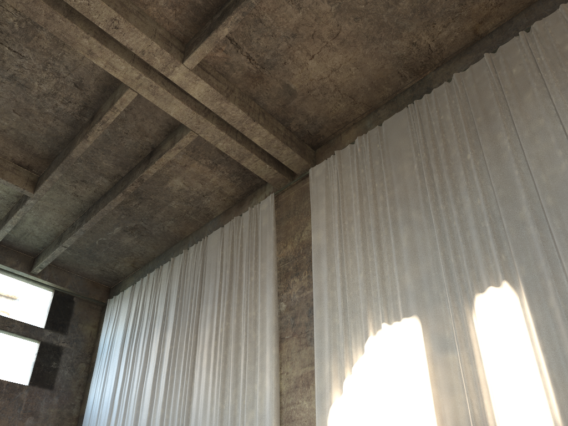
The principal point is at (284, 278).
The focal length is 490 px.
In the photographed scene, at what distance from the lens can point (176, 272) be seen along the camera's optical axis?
13313 mm

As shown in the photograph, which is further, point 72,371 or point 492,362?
point 72,371

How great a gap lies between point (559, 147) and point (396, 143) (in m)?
2.97

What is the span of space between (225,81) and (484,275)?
19.9 feet

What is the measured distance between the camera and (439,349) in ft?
22.5

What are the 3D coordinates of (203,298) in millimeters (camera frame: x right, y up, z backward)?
(-1959, -480, -11829)

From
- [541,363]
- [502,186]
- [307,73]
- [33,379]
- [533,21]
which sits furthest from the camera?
[33,379]

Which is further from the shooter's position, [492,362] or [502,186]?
[502,186]

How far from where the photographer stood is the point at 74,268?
15531mm

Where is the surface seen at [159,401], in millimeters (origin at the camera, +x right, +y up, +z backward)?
(-2941, -2890, -11511)

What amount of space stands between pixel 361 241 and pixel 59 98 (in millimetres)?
6792

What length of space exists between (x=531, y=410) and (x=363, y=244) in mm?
3930

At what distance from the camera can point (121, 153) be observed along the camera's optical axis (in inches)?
442

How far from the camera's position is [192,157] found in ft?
37.2

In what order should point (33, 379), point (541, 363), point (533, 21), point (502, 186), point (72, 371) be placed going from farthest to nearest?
point (72, 371), point (33, 379), point (533, 21), point (502, 186), point (541, 363)

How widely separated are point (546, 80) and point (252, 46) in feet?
16.3

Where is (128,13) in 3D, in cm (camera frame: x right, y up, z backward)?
(-257, 440, -806)

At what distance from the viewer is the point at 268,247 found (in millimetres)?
10707

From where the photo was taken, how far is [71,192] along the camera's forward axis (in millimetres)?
12387

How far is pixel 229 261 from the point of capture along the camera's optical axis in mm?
11563

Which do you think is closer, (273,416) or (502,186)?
(502,186)

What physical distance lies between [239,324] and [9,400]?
7.58m

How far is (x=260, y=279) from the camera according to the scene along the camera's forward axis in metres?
10.4
